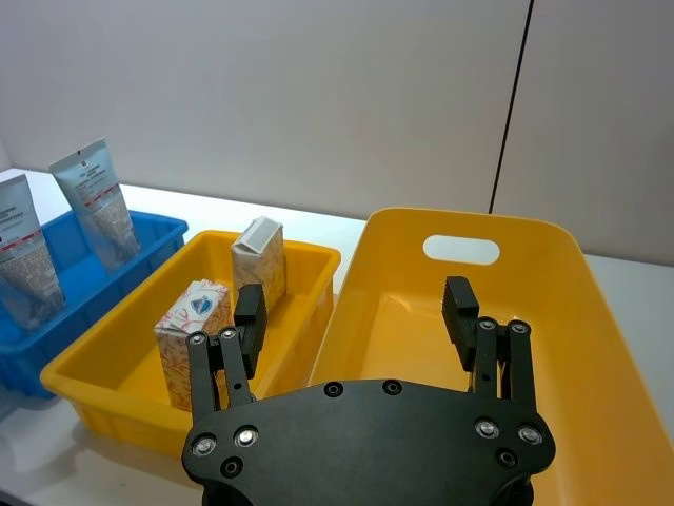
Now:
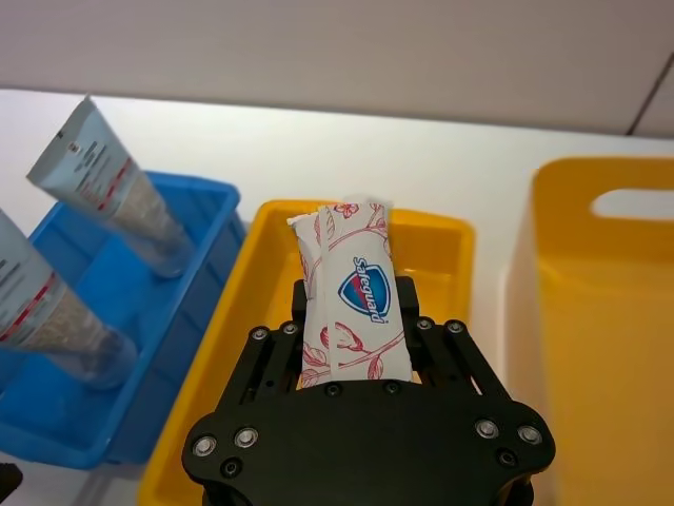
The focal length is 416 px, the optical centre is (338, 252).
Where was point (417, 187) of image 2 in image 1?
hidden
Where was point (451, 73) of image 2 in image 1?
[358, 182]
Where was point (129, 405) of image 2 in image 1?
[58, 326]
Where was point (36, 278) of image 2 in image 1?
[28, 227]
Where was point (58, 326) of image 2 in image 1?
[29, 264]
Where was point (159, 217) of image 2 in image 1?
[125, 230]
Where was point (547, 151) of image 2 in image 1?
hidden
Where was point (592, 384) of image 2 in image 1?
[416, 371]
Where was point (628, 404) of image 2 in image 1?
[439, 385]
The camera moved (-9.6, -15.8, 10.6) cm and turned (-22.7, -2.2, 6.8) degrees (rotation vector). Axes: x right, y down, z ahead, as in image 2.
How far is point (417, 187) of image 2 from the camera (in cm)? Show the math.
Match in image 1: hidden, so can't triangulate
Depth by eye ≈ 44.5 cm
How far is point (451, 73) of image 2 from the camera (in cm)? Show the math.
Match in image 1: (358, 182)
Lens distortion: small
With the camera's turn undone = (358, 182) rotated by (22.7, 2.2, -6.8) degrees = (358, -14)
Parallax in x = 358 − 451 = -93 px
Pixels from centre = 358 − 338 = 20 px
Depth = (focal length × move right − pixels from centre × move ahead) ÷ parallax = (416 × (-9.6) − 20 × 10.6) ÷ (-93) = (-3993.6 − 212) ÷ (-93) = -4205.6 ÷ (-93) = 45.2 cm
